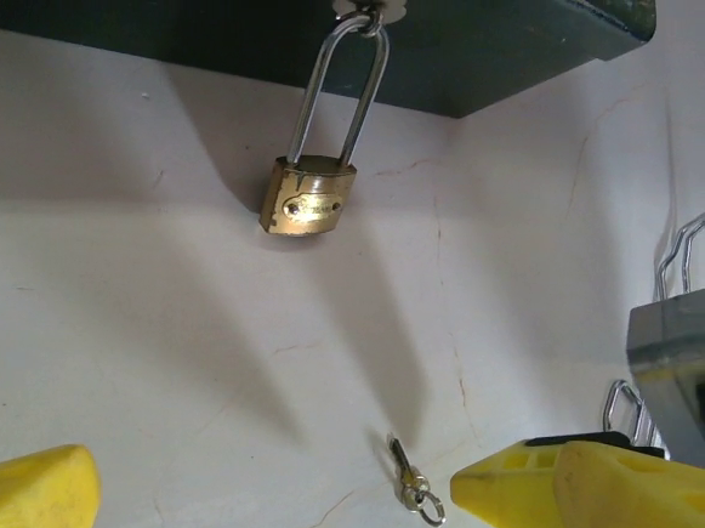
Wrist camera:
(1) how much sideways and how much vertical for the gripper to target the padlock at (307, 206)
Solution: left by 0.6 centimetres, up by 2.7 centimetres
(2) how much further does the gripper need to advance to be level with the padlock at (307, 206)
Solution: about 9.1 centimetres
